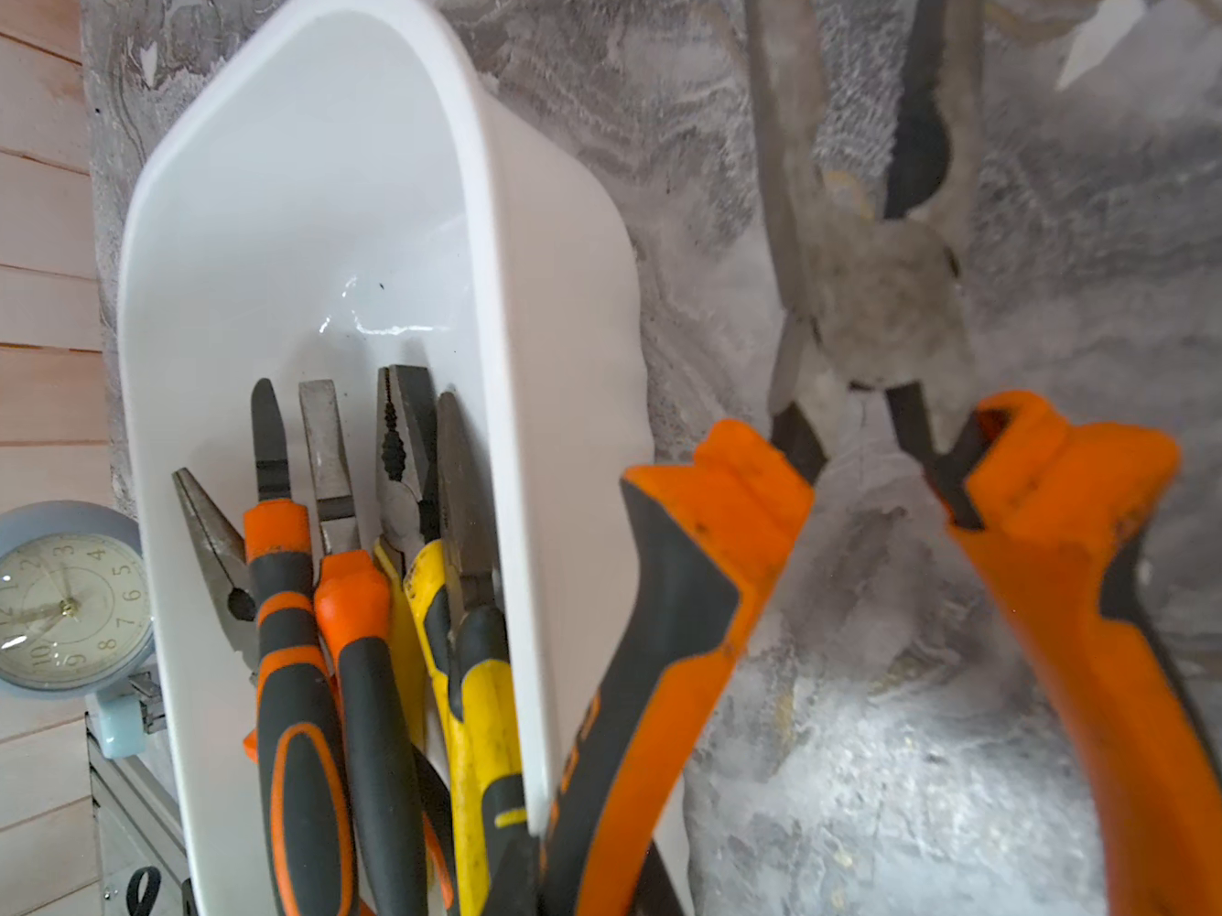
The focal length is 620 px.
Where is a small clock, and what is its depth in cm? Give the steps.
Location: (42, 608)
Edge pixels: (28, 506), (55, 697)
Apparent span = √((55 − 28)² + (697 − 506)²) = 193 px
True span ≈ 8.2 cm
Depth = focal length × true span ÷ apparent span = 620 × 8.2 ÷ 193 = 26.3 cm
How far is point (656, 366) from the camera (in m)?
0.149
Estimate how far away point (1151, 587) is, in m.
0.100
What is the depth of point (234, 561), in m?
0.188
